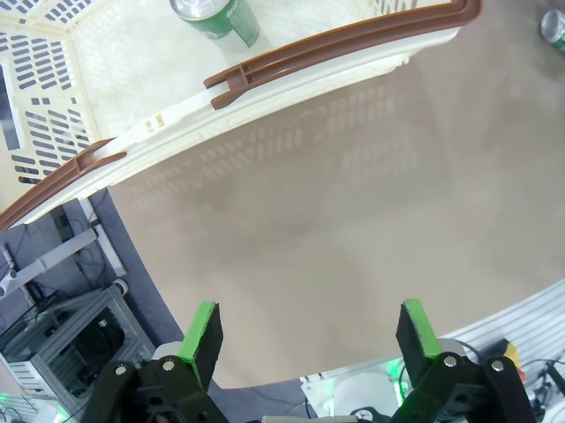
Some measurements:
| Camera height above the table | 35.7 cm |
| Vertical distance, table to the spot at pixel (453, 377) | 29.0 cm |
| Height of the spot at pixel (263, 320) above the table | 0.0 cm |
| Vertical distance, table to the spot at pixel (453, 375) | 28.9 cm |
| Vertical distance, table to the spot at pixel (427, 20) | 20.4 cm |
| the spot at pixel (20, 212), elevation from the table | 20.5 cm |
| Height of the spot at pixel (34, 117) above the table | 11.1 cm |
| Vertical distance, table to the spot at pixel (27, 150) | 13.4 cm |
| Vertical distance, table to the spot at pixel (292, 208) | 0.0 cm |
